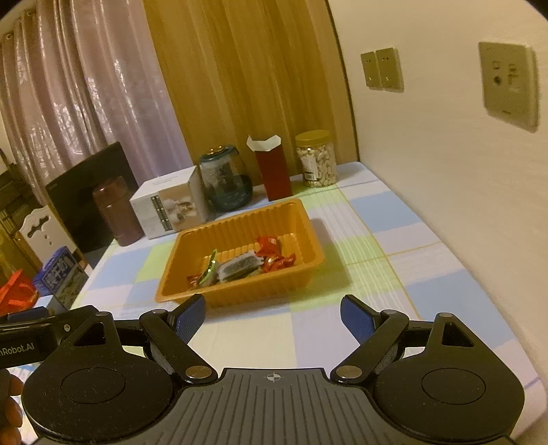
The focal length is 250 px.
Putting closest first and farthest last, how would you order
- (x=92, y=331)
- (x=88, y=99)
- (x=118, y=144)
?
(x=92, y=331), (x=118, y=144), (x=88, y=99)

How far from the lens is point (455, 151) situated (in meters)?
0.299

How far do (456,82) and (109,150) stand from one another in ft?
3.849

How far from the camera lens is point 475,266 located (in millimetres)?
307

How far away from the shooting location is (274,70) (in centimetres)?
60.4

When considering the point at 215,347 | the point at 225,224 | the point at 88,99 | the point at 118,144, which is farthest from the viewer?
the point at 88,99

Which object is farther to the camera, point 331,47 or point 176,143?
point 176,143

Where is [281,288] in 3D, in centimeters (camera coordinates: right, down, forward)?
(1.1, 8.1, 39.6)

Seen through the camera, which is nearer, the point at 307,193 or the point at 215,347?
the point at 215,347

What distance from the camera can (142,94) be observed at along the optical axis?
1.281 m

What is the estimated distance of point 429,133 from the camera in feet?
1.153

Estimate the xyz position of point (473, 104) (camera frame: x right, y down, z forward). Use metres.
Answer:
(0.255, -0.168, 0.220)

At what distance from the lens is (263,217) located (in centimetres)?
52.4

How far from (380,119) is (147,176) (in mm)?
1487

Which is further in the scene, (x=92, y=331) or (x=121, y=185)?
(x=121, y=185)

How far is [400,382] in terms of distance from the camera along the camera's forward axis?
0.163 feet

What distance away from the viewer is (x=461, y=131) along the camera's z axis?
0.267 meters

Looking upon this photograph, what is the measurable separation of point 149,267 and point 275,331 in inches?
14.90

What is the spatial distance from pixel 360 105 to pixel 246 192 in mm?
400

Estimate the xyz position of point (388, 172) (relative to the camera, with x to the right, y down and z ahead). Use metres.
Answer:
(0.285, -0.159, 0.580)

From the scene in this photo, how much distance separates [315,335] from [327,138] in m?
0.493

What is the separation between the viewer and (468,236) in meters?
0.318

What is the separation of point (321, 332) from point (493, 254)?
0.892 ft
